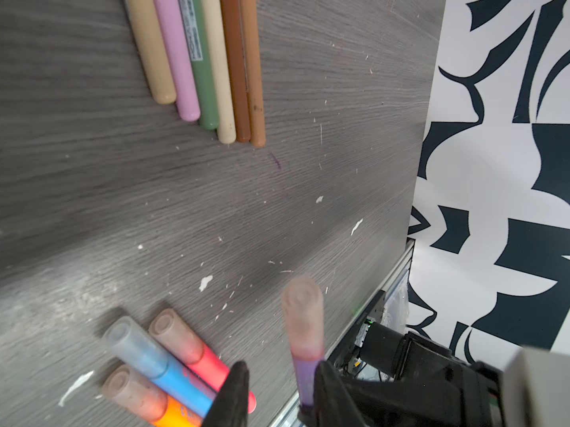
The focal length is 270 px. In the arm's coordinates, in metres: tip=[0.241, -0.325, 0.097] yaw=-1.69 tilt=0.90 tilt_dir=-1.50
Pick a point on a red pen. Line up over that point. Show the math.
Red pen: pixel (171, 332)
Going straight down, the gripper lands at: (154, 293)
Gap right in the image ~ 0.000 m
Gap up in the image ~ -0.017 m
Image right, in the arm's axes = (cos(yaw), sin(yaw)) = (cos(-1.69), sin(-1.69)) = (-0.119, -0.993)
Image up, in the arm's axes = (-sin(yaw), cos(yaw)) = (0.993, -0.119)
Move = gap right * image right + gap up * image up = 0.000 * (-0.119, -0.993) + (-0.017) * (0.993, -0.119) = (-0.017, 0.002) m
Goal = tip + move = (0.241, -0.325) + (-0.017, 0.002) = (0.224, -0.323) m
Length of the move = sqrt((-0.017)**2 + 0.002**2) = 0.017 m
Already lined up (within 0.02 m)? 0.017 < 0.02, so yes
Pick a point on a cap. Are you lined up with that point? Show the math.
Cap: pixel (131, 343)
Going straight down, the gripper lands at: (154, 293)
Gap right in the image ~ -0.020 m
Gap up in the image ~ -0.011 m
Image right, in the arm's axes = (cos(yaw), sin(yaw)) = (cos(-1.69), sin(-1.69)) = (-0.119, -0.993)
Image up, in the arm's axes = (-sin(yaw), cos(yaw)) = (0.993, -0.119)
Move = gap right * image right + gap up * image up = -0.020 * (-0.119, -0.993) + (-0.011) * (0.993, -0.119) = (-0.009, 0.021) m
Goal = tip + move = (0.241, -0.325) + (-0.009, 0.021) = (0.232, -0.304) m
Length of the move = sqrt((-0.009)**2 + 0.021**2) = 0.023 m
Lined up (within 0.02 m)? 0.023 >= 0.02, so no
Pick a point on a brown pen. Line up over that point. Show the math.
Brown pen: pixel (231, 15)
Going straight down, the gripper lands at: (154, 293)
Gap right in the image ~ 0.051 m
Gap up in the image ~ 0.131 m
Image right, in the arm's axes = (cos(yaw), sin(yaw)) = (cos(-1.69), sin(-1.69)) = (-0.119, -0.993)
Image up, in the arm's axes = (-sin(yaw), cos(yaw)) = (0.993, -0.119)
Move = gap right * image right + gap up * image up = 0.051 * (-0.119, -0.993) + 0.131 * (0.993, -0.119) = (0.124, -0.066) m
Goal = tip + move = (0.241, -0.325) + (0.124, -0.066) = (0.365, -0.391) m
Length of the move = sqrt(0.124**2 + (-0.066)**2) = 0.140 m
Already lined up (within 0.02 m)? 0.140 >= 0.02, so no
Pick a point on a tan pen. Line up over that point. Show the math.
Tan pen: pixel (152, 42)
Going straight down, the gripper lands at: (154, 293)
Gap right in the image ~ 0.009 m
Gap up in the image ~ 0.112 m
Image right, in the arm's axes = (cos(yaw), sin(yaw)) = (cos(-1.69), sin(-1.69)) = (-0.119, -0.993)
Image up, in the arm's axes = (-sin(yaw), cos(yaw)) = (0.993, -0.119)
Move = gap right * image right + gap up * image up = 0.009 * (-0.119, -0.993) + 0.112 * (0.993, -0.119) = (0.110, -0.022) m
Goal = tip + move = (0.241, -0.325) + (0.110, -0.022) = (0.351, -0.347) m
Length of the move = sqrt(0.110**2 + (-0.022)**2) = 0.112 m
Already lined up (within 0.02 m)? 0.112 >= 0.02, so no
